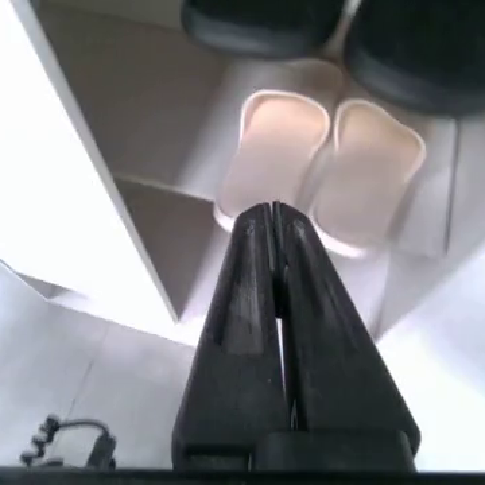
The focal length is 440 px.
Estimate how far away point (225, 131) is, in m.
0.472
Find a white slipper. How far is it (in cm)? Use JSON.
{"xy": [286, 120], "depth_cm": 46.3}
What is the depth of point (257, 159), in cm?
45.4
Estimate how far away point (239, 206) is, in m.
0.446
